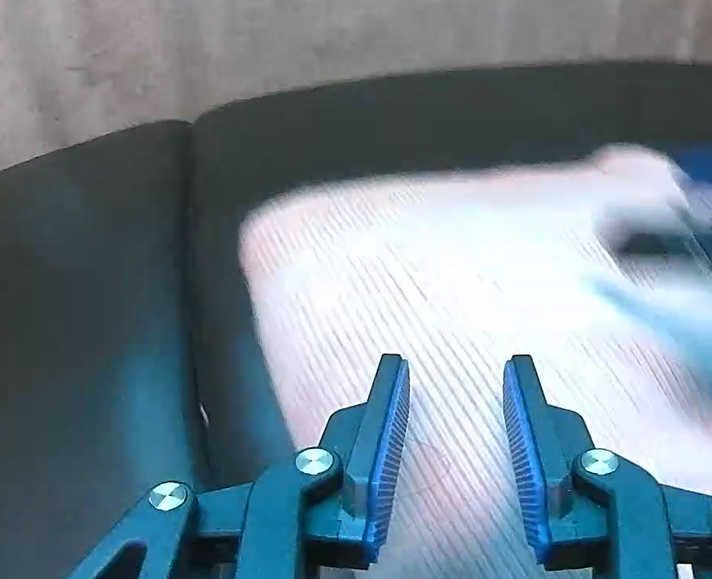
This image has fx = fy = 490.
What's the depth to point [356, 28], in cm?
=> Approximately 48.4 centimetres
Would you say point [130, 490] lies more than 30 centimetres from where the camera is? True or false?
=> False
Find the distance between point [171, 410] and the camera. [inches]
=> Approximately 10.3 inches
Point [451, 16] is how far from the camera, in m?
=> Approximately 0.495 metres
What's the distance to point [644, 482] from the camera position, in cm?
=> Approximately 6.7 centimetres
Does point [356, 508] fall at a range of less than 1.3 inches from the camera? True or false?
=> False
